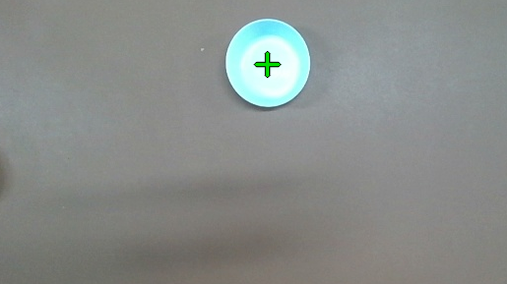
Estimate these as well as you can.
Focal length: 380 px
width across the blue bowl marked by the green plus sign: 0.122 metres
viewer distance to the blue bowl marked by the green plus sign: 0.576 metres
